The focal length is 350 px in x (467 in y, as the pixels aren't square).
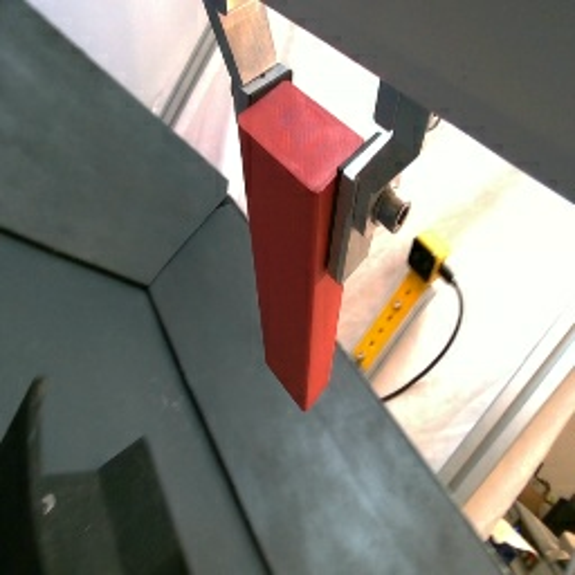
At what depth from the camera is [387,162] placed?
0.341 ft

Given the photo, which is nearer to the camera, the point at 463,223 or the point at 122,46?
the point at 463,223

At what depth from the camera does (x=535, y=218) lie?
0.48m

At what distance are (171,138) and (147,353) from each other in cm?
28.5

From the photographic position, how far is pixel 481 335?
49.5 cm

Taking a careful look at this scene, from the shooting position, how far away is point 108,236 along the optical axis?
1.605 ft

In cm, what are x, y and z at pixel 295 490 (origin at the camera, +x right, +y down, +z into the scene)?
(1.6, 16.6, 38.6)

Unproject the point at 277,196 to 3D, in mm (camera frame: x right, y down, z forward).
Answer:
(-1, -25, 128)

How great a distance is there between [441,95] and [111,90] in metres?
0.54

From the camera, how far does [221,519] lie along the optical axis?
1.159ft

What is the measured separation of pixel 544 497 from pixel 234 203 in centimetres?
528.2

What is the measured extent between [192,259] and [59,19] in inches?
23.59

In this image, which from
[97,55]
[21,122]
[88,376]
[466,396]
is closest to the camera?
[88,376]

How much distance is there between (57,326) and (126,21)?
755 millimetres

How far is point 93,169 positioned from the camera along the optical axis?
472 mm

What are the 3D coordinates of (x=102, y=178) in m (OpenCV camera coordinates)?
(-0.246, -0.115, 0.481)

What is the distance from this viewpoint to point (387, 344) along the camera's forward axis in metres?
0.53

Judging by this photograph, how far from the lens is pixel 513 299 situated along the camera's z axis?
483mm

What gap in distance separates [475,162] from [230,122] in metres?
0.44

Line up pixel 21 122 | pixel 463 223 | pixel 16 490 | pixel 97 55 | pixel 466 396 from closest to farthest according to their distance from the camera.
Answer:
pixel 16 490 < pixel 21 122 < pixel 466 396 < pixel 463 223 < pixel 97 55

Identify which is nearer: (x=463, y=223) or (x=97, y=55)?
(x=463, y=223)

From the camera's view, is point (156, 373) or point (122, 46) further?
point (122, 46)

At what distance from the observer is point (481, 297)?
50.2 cm
